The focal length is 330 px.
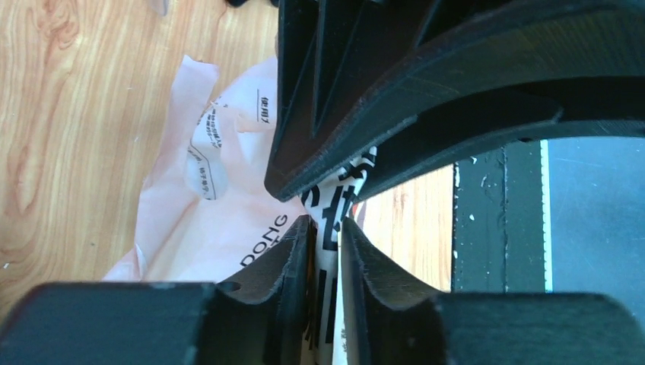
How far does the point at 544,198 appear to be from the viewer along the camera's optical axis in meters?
0.375

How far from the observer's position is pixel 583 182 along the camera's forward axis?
1.308 ft

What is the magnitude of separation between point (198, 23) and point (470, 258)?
1.119 ft

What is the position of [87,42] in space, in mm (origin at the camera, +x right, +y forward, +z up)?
(-190, 255, 113)

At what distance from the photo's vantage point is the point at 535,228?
36.3 centimetres

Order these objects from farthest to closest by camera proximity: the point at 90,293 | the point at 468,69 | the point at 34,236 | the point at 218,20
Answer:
1. the point at 218,20
2. the point at 34,236
3. the point at 468,69
4. the point at 90,293

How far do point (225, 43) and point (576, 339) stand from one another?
1.037 ft

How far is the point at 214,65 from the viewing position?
0.282m

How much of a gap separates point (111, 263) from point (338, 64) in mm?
232

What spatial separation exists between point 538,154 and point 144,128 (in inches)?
16.18

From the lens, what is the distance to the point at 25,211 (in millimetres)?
228

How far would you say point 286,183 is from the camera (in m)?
0.120

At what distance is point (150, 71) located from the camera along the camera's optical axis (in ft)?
0.877

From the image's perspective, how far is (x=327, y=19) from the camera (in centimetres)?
9.6

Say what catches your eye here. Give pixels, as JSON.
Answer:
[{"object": "bag", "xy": [220, 189]}]

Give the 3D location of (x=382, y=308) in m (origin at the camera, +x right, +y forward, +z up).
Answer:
(0.010, 0.058, -0.022)

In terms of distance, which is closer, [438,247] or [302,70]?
[302,70]

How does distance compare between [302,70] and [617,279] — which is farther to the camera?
[617,279]
